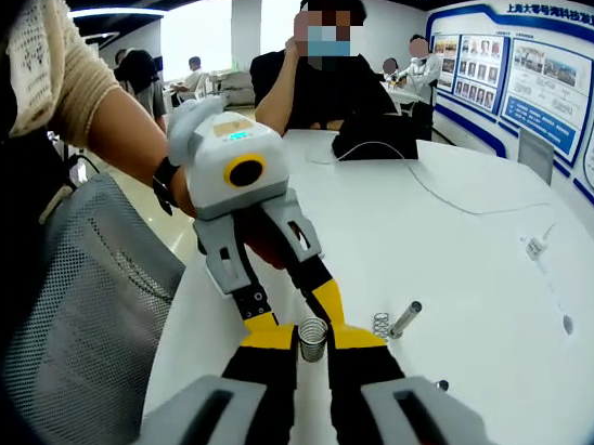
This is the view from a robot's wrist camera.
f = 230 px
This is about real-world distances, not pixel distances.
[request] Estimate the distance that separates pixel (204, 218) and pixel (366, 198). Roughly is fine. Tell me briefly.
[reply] Around 301 millimeters.
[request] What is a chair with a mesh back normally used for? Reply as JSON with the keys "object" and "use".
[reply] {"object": "mesh-back chair", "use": "sitting on"}
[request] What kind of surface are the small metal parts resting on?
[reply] They are resting on a smooth white tabletop.
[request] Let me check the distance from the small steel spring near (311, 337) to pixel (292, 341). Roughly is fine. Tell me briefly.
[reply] Roughly 34 millimeters in a straight line.
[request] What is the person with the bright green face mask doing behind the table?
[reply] The mask is blue, not green.
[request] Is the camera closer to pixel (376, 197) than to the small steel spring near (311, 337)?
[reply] no
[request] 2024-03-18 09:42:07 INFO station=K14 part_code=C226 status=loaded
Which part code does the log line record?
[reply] C226
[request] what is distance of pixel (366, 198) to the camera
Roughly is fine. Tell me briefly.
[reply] Roughly 392 millimeters from the viewpoint.
